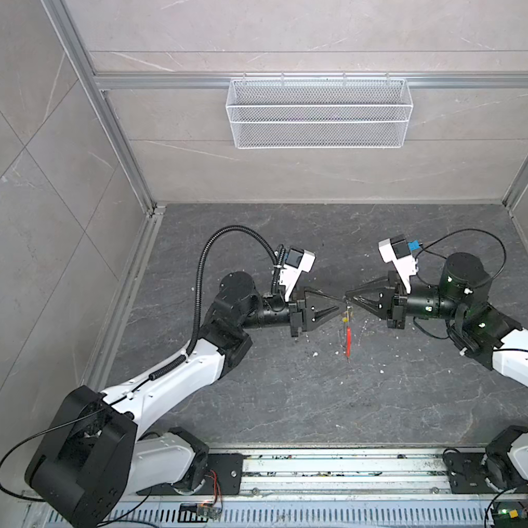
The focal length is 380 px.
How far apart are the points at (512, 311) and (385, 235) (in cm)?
39.9
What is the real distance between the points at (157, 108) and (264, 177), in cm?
35.1
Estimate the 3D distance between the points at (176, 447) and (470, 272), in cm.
54.5
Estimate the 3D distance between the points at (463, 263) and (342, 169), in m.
0.651
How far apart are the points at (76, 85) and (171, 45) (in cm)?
24.6
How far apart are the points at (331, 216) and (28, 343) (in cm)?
81.6
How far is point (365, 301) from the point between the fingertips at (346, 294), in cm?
3.5
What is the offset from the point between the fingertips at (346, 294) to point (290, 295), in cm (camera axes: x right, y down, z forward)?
-9.8, -0.1, -2.2
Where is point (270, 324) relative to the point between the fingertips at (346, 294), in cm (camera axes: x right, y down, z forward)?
-13.3, 5.0, -1.4
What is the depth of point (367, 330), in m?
0.949
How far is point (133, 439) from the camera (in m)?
0.429
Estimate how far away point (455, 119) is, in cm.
103.1
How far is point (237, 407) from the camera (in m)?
0.838
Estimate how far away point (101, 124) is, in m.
0.998
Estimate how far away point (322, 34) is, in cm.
86.3
